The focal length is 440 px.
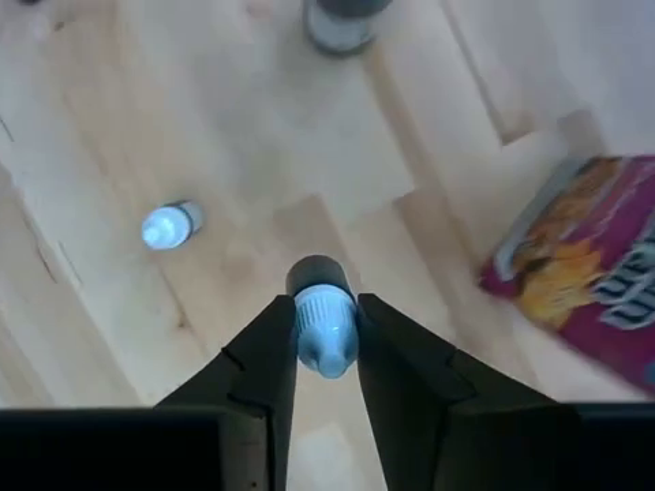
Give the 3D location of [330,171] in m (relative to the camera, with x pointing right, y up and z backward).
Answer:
(0.001, 0.036, -0.214)

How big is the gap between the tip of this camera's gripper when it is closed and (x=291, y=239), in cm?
11.3

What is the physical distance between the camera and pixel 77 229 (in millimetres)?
213

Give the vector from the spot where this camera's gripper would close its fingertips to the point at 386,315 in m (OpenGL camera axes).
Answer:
(0.011, 0.003, 0.016)

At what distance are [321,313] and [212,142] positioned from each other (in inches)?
5.43

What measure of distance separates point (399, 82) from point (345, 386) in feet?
0.502

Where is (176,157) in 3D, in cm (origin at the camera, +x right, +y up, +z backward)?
(-7.3, 4.2, -20.9)

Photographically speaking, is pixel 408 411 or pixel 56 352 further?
pixel 56 352

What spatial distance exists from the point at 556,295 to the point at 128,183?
0.190 metres

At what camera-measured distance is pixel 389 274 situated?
22.5 centimetres

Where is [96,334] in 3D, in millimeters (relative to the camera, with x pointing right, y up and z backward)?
(-121, -47, -223)

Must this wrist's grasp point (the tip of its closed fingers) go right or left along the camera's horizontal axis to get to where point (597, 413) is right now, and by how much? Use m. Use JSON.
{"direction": "right", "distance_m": 0.021}

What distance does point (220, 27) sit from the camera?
0.200 meters

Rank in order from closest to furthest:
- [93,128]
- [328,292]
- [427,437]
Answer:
[427,437]
[328,292]
[93,128]

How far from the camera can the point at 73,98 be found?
202 mm

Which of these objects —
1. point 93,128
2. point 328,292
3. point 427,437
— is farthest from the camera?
point 93,128

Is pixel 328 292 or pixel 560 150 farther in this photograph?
pixel 560 150

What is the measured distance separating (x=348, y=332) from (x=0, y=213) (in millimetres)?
205

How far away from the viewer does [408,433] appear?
75 millimetres

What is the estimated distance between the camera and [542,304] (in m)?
0.169

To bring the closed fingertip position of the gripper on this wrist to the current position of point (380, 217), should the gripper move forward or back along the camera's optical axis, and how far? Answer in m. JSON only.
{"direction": "forward", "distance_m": 0.109}

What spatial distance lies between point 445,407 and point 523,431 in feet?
0.056

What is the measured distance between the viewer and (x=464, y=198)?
0.219 metres

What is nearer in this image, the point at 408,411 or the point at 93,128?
the point at 408,411

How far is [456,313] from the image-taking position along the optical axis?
0.230 m

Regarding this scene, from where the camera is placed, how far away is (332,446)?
0.240 metres

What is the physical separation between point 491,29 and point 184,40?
0.459 feet
